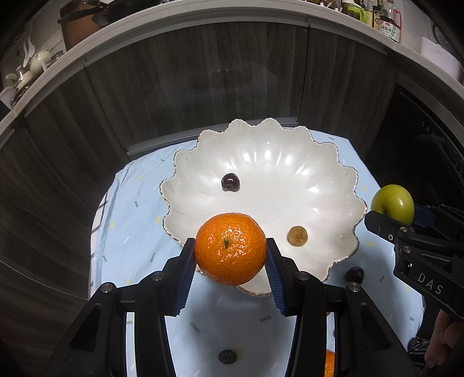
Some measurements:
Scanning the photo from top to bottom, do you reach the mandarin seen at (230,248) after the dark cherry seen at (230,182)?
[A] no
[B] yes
[B]
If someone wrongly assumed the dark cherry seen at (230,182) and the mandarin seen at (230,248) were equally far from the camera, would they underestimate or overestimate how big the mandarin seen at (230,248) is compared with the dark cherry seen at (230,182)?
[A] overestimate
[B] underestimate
[A]
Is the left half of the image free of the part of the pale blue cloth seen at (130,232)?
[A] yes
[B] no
[B]
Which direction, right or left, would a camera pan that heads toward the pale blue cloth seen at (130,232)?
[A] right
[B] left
[B]
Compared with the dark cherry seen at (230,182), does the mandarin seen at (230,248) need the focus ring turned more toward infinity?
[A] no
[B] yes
[A]
